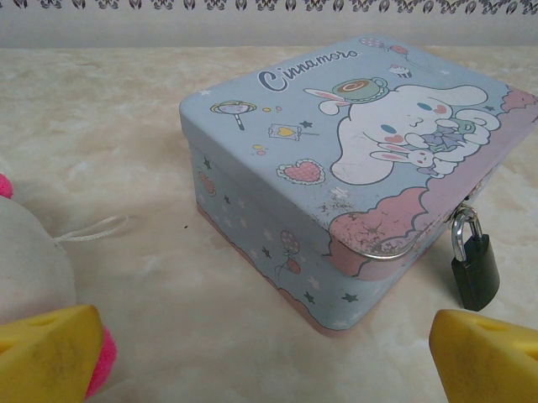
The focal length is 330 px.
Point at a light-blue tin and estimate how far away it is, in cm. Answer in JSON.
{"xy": [336, 168], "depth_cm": 13.9}
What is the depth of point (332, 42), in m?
0.431
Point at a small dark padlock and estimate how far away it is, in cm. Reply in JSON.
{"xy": [475, 270], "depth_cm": 16.6}
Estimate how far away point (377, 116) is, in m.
0.169
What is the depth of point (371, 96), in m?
0.181
